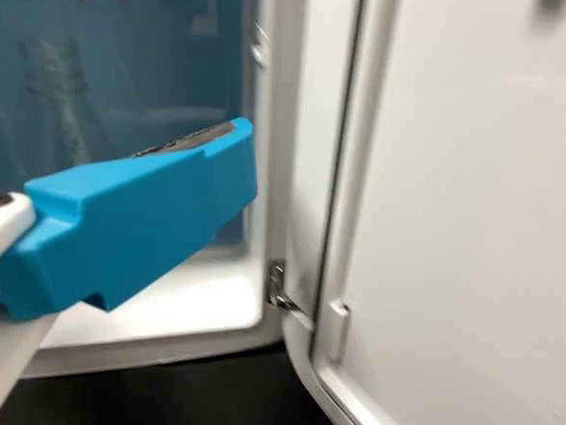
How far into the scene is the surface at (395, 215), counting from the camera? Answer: Looking through the camera, the surface at (395, 215) is about 157 millimeters away.
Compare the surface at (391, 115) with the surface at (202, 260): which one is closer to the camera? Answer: Between the surface at (391, 115) and the surface at (202, 260), the one more in the foreground is the surface at (391, 115).
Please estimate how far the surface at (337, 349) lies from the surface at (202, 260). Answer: Measured point to point, the surface at (337, 349) and the surface at (202, 260) are 136 millimeters apart.
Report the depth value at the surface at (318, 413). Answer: Relative to the camera, the surface at (318, 413) sits at a depth of 236 millimeters.
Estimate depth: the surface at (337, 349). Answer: The camera is separated from the surface at (337, 349) by 209 millimeters.
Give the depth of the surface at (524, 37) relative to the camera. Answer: The camera depth at the surface at (524, 37) is 105 millimeters.
